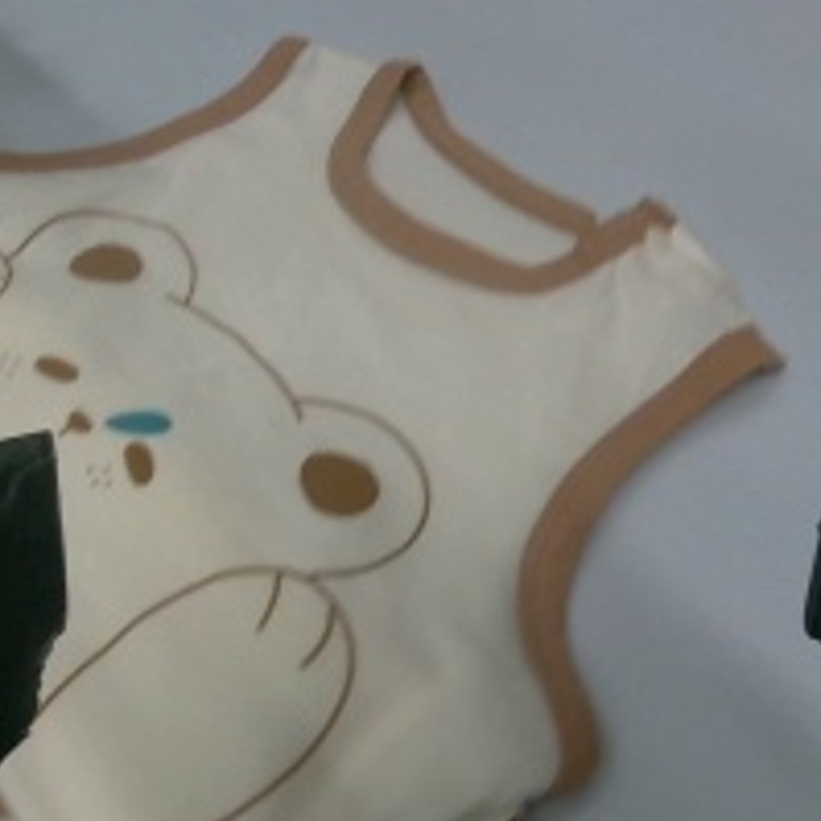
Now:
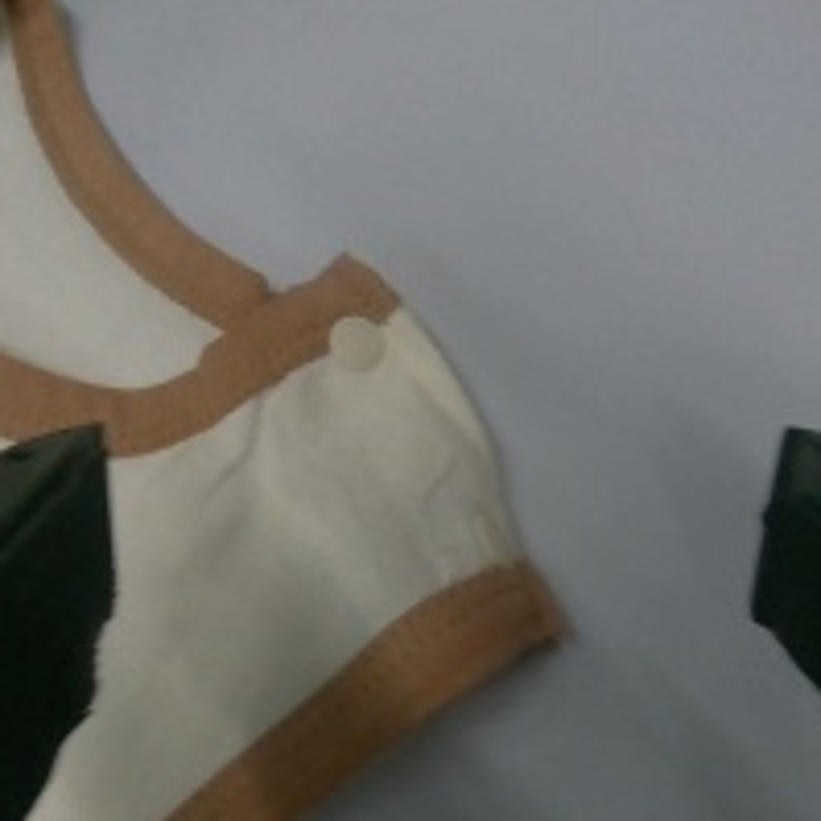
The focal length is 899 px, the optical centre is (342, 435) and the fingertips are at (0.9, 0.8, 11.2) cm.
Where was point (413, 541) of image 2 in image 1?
[701, 323]
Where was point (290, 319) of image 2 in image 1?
[617, 229]
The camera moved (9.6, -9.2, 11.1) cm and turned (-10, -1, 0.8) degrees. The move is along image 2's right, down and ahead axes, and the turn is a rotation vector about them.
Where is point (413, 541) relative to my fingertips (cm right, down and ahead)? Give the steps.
Match in image 1: (701, 323)
Lens distortion: small
Without the rotation = (701, 323) rotated by (10, 1, -0.8) degrees = (731, 151)
Disparity in y = 151 - 541 = -390 px
Pixels from centre = 151 - 435 = -284 px
Depth = (focal length * move down - pixels from centre * move ahead) / disparity = (899 * (-9.2) - (-284) * 11.1) / (-390) = (-8270.8 - (-3152.4)) / (-390) = -5118.4 / (-390) = 13.1 cm
Right of the camera = (x - centre x) * depth / focal length = (413 - 342) * 13.1 / 899 = 1.0 cm
Down from the camera = (y - centre y) * depth / focal length = (541 - 435) * 13.1 / 899 = 1.5 cm
Offset = (right, down, depth) - fingertips = (1.0, 1.5, 13.1) - (0.9, 0.8, 11.2) = (0.1, 0.7, 1.9) cm
Would closing now pinch that exact spot? no
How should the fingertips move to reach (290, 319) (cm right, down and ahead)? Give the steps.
Match in image 1: (617, 229)
Lens distortion: small
Without the rotation = (617, 229) rotated by (10, 1, -0.8) degrees = (647, 49)
Disparity in x = 647 - 290 = 357 px
Pixels from centre = 647 - 342 = 305 px
Depth = (focal length * move right - pixels from centre * move ahead) / disparity = (899 * 9.6 - 305 * 11.1) / 357 = (8630.4 - 3385.5) / 357 = 5244.9 / 357 = 14.7 cm
Right of the camera = (x - centre x) * depth / focal length = (290 - 342) * 14.7 / 899 = -0.9 cm
Down from the camera = (y - centre y) * depth / focal length = (319 - 435) * 14.7 / 899 = -1.9 cm
Offset = (right, down, depth) - fingertips = (-0.9, -1.9, 14.7) - (0.9, 0.8, 11.2) = (-1.8, -2.7, 3.5) cm
Would closing now pinch that exact spot? no
